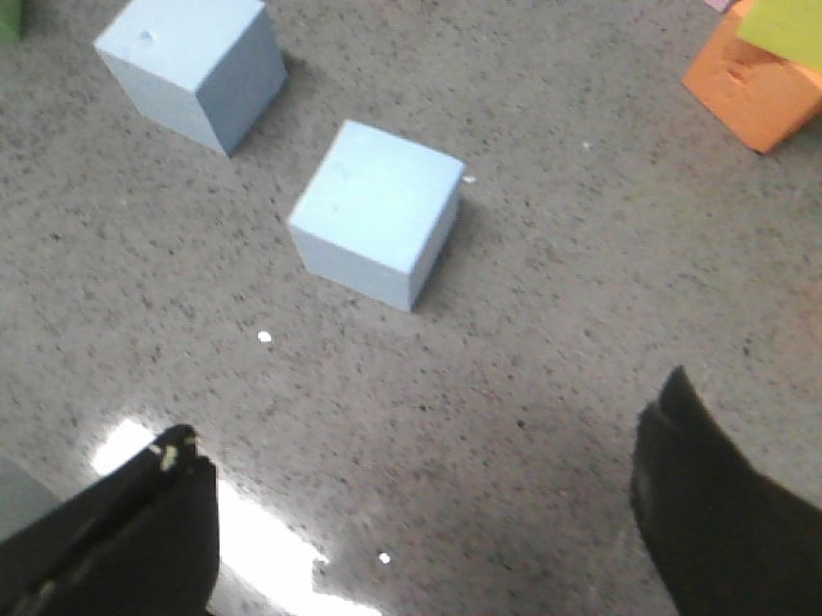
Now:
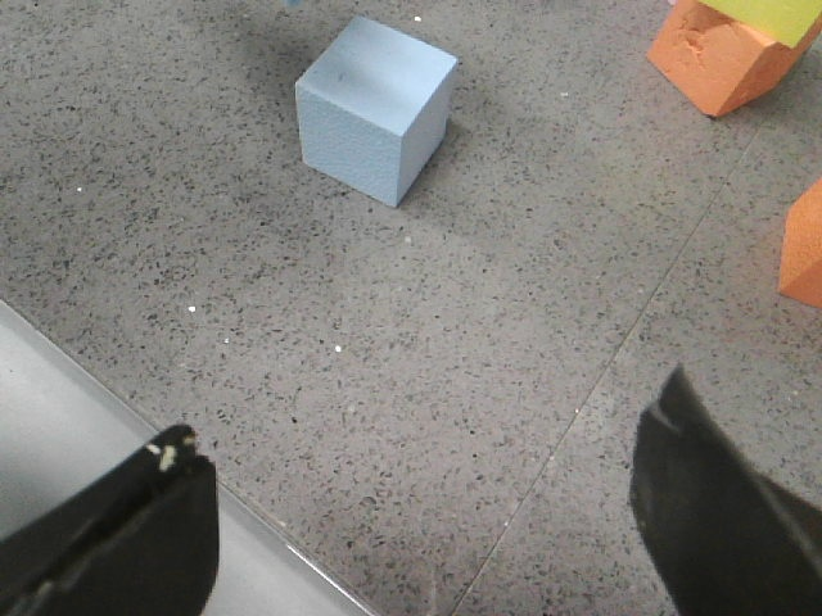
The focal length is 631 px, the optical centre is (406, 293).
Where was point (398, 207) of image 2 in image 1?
[413, 311]
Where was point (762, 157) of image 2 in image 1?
[817, 196]
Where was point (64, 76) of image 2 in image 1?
[45, 194]
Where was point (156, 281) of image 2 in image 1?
hidden
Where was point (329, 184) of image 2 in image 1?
[336, 292]
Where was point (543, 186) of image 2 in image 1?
[570, 266]
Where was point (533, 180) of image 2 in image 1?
[558, 259]
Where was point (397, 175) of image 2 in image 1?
[408, 291]
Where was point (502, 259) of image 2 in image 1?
[529, 361]
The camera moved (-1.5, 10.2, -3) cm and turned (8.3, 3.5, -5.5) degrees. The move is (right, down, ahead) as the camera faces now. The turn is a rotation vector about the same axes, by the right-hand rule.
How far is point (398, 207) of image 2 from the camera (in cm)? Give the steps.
Same point in image 1: (413, 311)
Lens distortion: small
Corrected for the turn = (413, 311) rotated by (-8.3, -3.5, 5.5) degrees = (368, 402)
Disparity in y = 402 - 207 = 195 px
Pixels from centre = 402 - 293 = 109 px
Depth = (focal length * move down - pixels from centre * move ahead) / disparity = (631 * 10.2 - 109 * (-3)) / 195 = (6436.2 - (-327)) / 195 = 6763.2 / 195 = 34.7 cm
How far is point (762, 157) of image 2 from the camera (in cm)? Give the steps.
Same point in image 1: (817, 196)
Lens distortion: small
Corrected for the turn = (817, 196) rotated by (-8.3, -3.5, 5.5) degrees = (764, 326)
Disparity in y = 326 - 157 = 169 px
Pixels from centre = 326 - 293 = 33 px
Depth = (focal length * move down - pixels from centre * move ahead) / disparity = (631 * 10.2 - 33 * (-3)) / 169 = (6436.2 - (-99)) / 169 = 6535.2 / 169 = 38.7 cm
